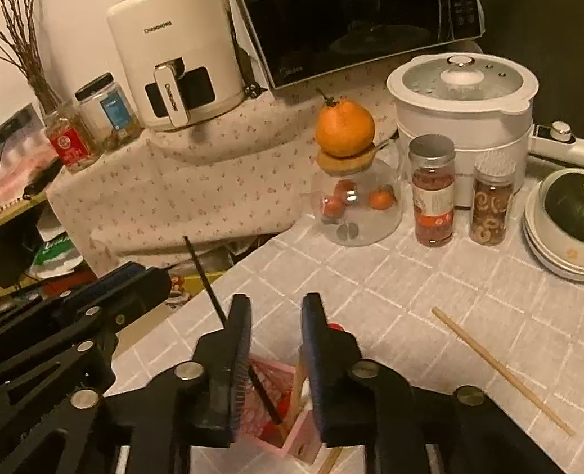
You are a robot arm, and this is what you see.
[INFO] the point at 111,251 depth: 0.759 metres
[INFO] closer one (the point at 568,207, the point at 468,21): The point at 568,207
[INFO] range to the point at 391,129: 0.665 metres
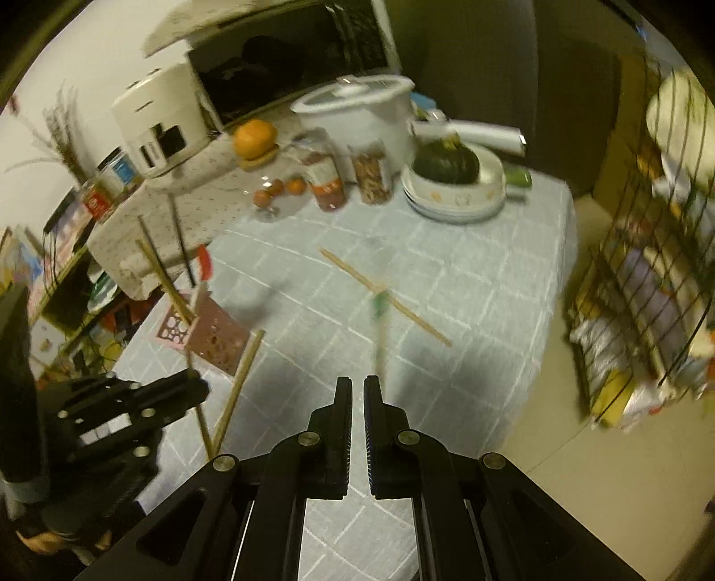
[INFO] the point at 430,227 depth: 0.396 metres
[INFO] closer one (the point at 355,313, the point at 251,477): The point at 251,477
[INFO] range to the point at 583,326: 0.409 metres
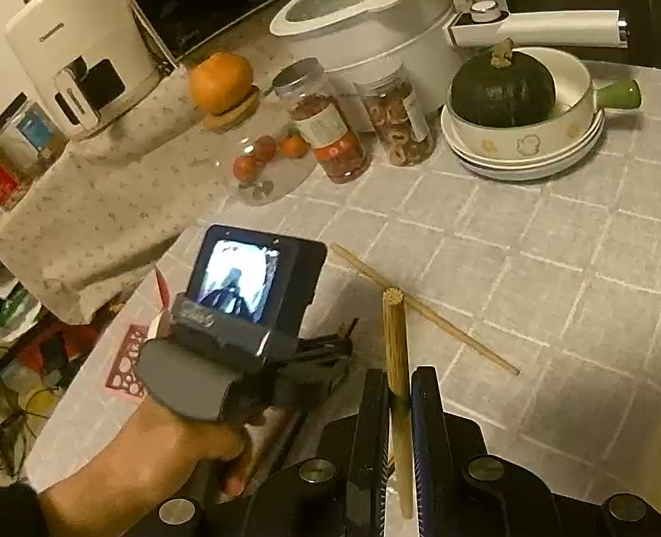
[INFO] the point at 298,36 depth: 0.468 metres
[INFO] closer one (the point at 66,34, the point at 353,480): The point at 353,480
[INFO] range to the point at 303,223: 0.533 metres
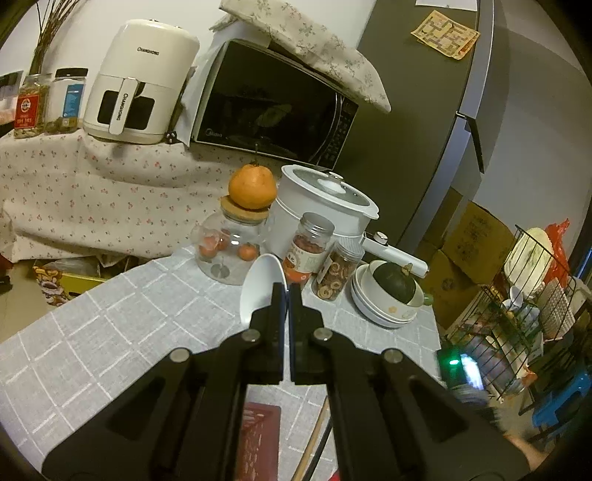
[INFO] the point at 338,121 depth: 0.597 metres
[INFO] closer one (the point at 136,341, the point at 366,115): The point at 136,341
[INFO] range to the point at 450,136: 0.540 metres
